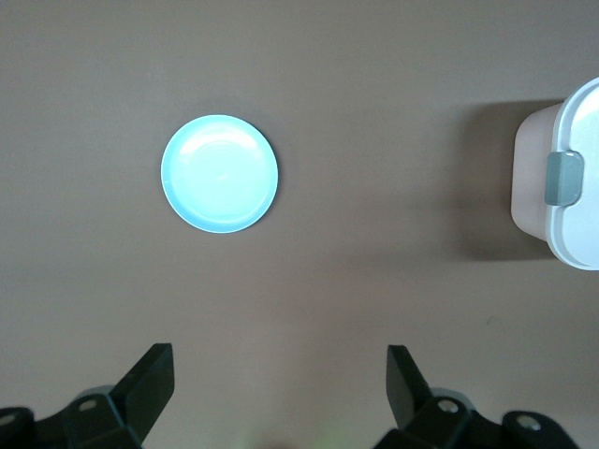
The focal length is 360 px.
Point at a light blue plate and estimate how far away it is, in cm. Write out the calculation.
Location: (220, 174)
Opposite edges: (219, 115), (219, 233)
Apparent size = 233 - 115 = 118 px
Actual size ≈ 18.5 cm
Distance from the camera = focal length × actual size / apparent size = 360 × 18.5 / 118 = 56.4 cm
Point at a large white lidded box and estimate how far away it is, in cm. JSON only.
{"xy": [571, 187], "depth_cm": 43.3}
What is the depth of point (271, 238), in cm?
60.8
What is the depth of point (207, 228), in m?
0.589
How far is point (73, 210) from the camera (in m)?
0.600
